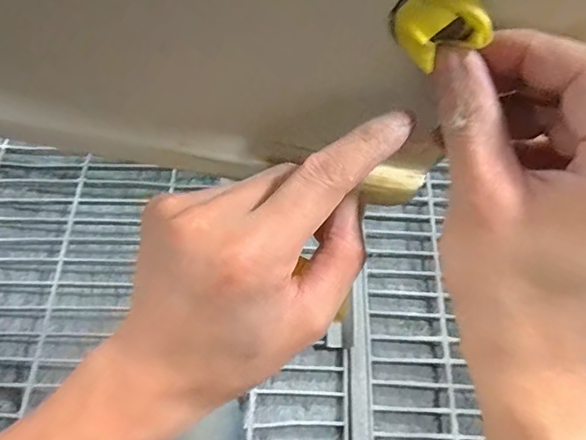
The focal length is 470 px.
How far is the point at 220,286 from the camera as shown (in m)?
0.159

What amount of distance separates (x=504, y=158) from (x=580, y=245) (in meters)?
0.036

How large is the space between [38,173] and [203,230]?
3.306 ft

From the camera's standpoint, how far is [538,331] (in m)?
0.158

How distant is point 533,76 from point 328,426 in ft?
2.405

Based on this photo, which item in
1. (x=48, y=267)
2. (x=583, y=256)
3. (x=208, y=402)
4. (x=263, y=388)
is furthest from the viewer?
(x=48, y=267)

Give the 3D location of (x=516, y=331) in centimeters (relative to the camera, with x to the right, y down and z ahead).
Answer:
(7.4, 3.7, 16.0)

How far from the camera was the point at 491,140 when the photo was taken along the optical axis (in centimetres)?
16.3

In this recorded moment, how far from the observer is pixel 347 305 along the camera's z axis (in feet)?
2.711

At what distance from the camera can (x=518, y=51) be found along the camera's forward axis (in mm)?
158

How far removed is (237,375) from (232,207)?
0.067m

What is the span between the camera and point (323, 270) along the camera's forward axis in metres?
0.192

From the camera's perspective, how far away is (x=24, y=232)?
38.04 inches

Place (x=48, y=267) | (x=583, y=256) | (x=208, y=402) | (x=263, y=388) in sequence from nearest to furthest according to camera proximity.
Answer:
(x=583, y=256), (x=208, y=402), (x=263, y=388), (x=48, y=267)

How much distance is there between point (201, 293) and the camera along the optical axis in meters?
0.163

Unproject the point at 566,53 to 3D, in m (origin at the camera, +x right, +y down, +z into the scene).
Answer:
(0.085, -0.052, 0.149)

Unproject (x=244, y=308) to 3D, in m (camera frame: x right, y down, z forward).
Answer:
(-0.017, 0.031, 0.165)

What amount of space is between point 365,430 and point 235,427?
0.348 metres

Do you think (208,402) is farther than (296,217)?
Yes

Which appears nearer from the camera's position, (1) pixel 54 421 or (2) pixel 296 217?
(2) pixel 296 217

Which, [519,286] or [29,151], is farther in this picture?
[29,151]

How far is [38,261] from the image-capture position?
36.90 inches

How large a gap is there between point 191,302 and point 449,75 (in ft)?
0.403
